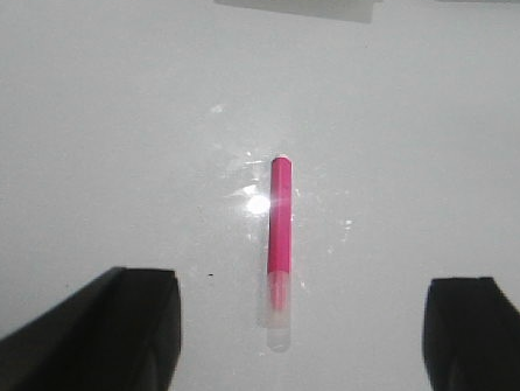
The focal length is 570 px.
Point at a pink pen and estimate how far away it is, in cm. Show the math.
Pixel: (280, 211)
Edge pixels: (277, 349), (280, 155)
Apparent size = √((280 - 277)² + (349 - 155)²) = 194 px
True size ≈ 14.3 cm
Depth = focal length × true size / apparent size = 570 × 14.3 / 194 = 42.0 cm
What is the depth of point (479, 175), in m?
0.443
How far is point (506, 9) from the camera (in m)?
0.543
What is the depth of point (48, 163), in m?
0.441
